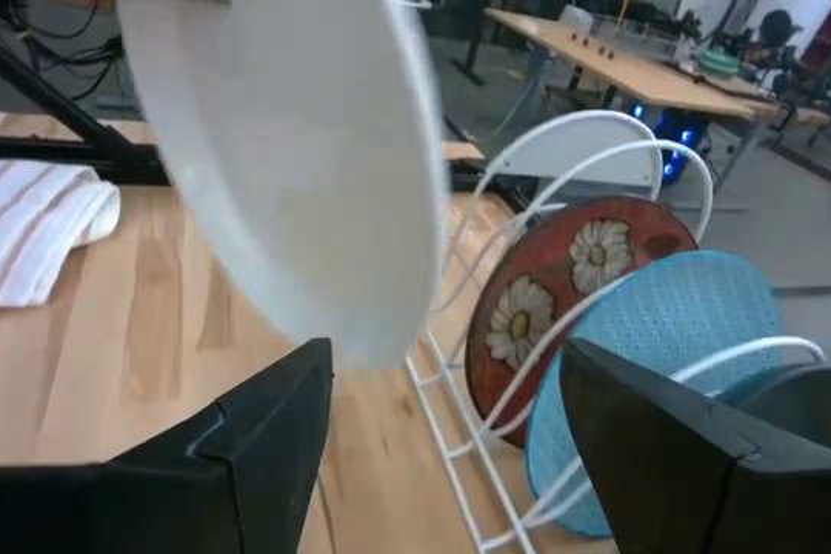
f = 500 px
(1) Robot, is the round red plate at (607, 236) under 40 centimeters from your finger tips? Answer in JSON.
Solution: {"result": true}
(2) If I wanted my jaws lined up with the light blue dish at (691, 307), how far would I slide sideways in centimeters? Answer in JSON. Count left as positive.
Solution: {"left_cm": -16.3}
